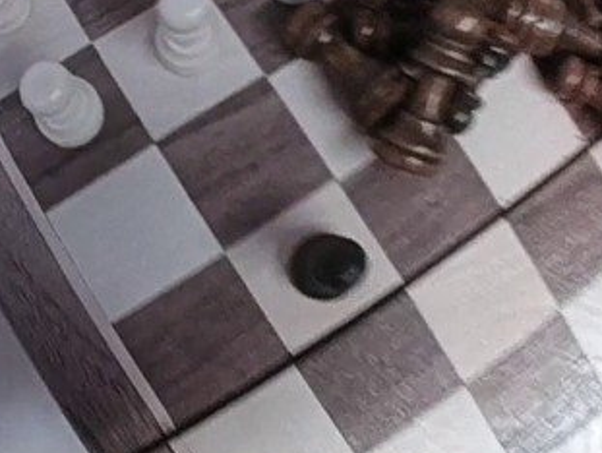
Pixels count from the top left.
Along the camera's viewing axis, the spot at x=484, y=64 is 6 in out.
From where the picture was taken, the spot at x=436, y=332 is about 6 in away.
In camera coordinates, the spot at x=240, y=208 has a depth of 6 in.
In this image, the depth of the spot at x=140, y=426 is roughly 6 in.
